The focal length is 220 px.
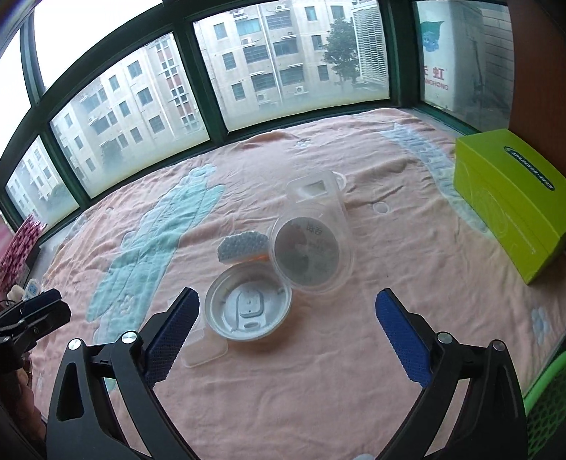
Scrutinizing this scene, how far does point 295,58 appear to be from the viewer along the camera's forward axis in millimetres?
505

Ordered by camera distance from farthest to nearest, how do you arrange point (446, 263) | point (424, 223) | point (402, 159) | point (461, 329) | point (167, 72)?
1. point (167, 72)
2. point (402, 159)
3. point (424, 223)
4. point (446, 263)
5. point (461, 329)

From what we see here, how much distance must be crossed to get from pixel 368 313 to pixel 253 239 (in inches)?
5.34

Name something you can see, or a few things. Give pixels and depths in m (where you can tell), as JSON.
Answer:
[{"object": "grey lid", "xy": [249, 313], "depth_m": 0.218}, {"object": "clear cup", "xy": [314, 247]}, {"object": "clear tray", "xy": [204, 351]}, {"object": "green box", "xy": [510, 207]}, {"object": "white packet", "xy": [242, 247], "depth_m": 0.223}, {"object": "pink blanket", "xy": [322, 393], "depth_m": 0.151}]

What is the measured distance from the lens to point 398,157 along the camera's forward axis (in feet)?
1.20

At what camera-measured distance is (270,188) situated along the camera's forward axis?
382mm

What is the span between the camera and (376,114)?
0.55 metres

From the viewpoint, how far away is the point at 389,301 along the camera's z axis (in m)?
0.10

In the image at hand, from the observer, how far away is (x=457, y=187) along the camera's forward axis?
270mm

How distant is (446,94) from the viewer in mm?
594

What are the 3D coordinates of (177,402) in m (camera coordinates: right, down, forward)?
(-0.109, 0.177, 0.160)

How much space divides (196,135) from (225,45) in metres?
0.29

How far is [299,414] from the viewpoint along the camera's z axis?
14.0 cm

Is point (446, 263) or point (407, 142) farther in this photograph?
point (407, 142)

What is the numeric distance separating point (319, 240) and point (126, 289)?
1.016ft

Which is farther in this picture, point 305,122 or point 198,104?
point 305,122

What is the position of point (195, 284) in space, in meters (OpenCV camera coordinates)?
(-0.115, 0.071, 0.271)

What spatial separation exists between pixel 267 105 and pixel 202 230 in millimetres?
459
